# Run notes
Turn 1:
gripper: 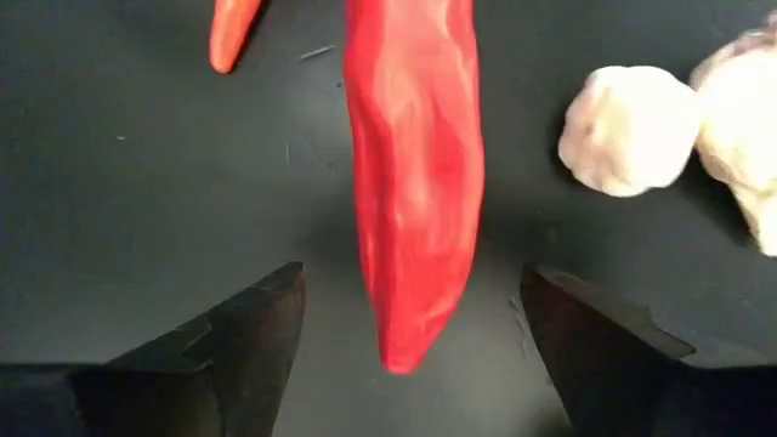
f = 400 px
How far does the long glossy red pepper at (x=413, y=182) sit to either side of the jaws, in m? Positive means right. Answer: -0.003
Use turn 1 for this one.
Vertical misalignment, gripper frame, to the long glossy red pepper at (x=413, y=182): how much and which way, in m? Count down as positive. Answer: -0.026
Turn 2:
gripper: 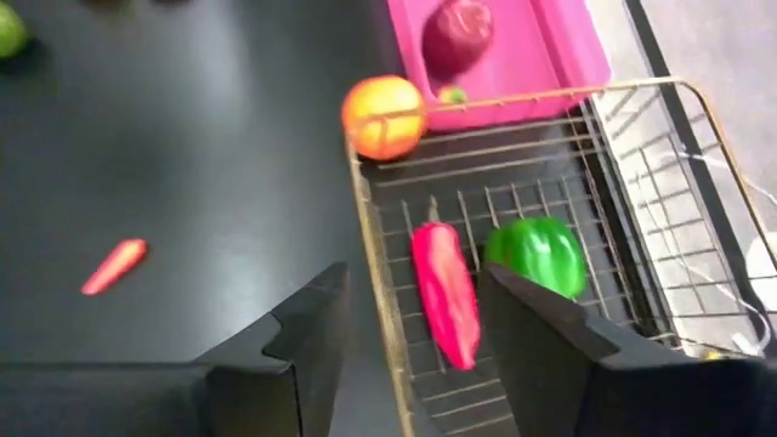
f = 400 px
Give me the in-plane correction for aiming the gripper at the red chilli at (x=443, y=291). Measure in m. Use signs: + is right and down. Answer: +0.037, +0.121
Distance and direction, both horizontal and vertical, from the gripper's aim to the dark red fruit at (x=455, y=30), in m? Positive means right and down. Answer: +0.051, -0.088
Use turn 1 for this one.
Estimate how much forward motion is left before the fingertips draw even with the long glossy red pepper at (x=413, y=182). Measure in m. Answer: 0.010
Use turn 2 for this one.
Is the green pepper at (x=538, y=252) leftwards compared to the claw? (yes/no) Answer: no
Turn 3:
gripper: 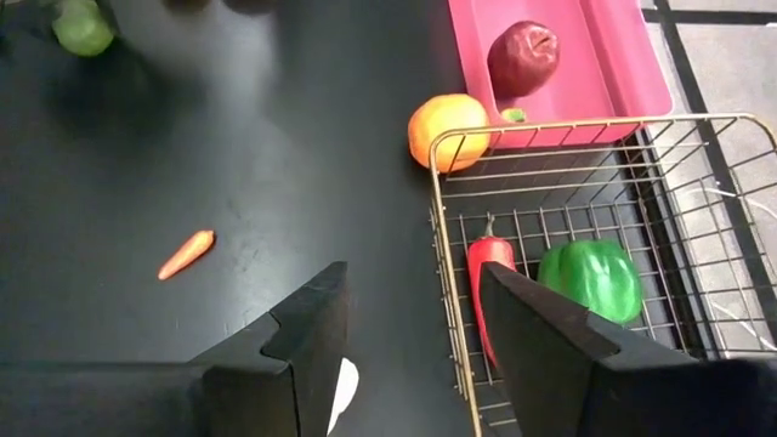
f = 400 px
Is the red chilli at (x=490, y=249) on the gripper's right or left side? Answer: right
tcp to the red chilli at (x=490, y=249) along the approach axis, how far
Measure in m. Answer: 0.222
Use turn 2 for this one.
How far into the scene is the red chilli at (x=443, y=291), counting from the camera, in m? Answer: 0.334
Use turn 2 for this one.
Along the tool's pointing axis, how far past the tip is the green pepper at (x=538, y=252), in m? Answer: 0.183
